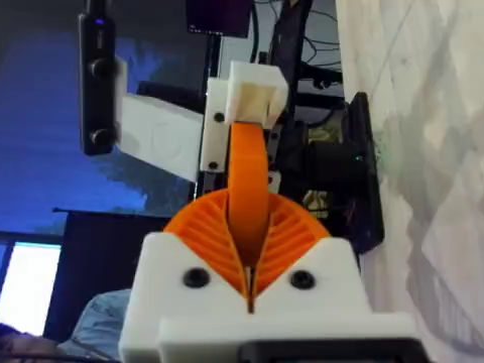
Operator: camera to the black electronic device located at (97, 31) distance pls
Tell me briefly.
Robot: About 12.1 inches from the camera.
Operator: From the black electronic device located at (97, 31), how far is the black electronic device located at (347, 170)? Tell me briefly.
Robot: Estimated: 11.6 inches.
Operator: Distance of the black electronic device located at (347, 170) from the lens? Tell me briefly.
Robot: Roughly 16.9 inches.
